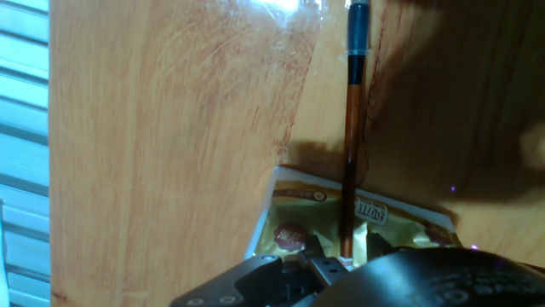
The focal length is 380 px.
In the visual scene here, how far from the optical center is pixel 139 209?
290 millimetres

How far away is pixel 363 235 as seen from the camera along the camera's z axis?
219 mm

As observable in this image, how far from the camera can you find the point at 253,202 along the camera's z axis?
276 millimetres

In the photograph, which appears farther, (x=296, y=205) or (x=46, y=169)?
(x=46, y=169)

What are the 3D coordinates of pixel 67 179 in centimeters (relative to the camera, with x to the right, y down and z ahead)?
(-15.6, 1.8, 28.8)

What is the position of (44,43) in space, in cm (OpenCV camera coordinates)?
(-15.3, -7.3, 25.3)

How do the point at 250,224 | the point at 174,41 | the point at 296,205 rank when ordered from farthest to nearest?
the point at 250,224 → the point at 174,41 → the point at 296,205

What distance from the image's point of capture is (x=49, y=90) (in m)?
0.262

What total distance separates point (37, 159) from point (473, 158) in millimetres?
305

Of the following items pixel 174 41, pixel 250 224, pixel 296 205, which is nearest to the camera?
pixel 296 205

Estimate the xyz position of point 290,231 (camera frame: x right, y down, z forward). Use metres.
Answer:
(0.007, 0.043, 0.219)

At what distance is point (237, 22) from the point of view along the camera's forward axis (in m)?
0.230

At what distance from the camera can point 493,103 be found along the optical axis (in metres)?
0.230

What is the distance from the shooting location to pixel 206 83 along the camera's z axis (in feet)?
0.809

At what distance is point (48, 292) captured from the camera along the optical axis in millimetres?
339

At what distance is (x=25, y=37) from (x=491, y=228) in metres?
0.335

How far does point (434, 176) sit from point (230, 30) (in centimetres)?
15.9

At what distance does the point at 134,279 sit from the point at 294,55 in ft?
0.729

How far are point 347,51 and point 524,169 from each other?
0.460 ft

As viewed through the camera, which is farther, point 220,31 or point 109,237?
point 109,237

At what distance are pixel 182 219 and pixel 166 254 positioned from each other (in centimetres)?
3.7

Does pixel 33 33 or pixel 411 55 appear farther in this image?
pixel 33 33

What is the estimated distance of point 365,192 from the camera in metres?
0.254
